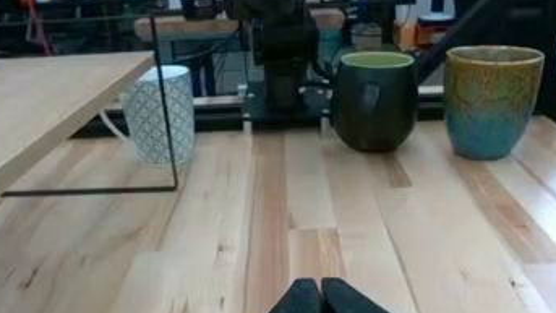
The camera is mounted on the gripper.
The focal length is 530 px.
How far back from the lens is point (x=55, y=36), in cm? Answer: 460.5cm
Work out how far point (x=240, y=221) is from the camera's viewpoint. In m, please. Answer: 0.513m
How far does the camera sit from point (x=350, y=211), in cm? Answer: 52.2cm
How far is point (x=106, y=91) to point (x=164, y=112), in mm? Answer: 173mm
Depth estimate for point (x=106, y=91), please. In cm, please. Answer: 40.2cm
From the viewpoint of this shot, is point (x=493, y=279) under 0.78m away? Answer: yep
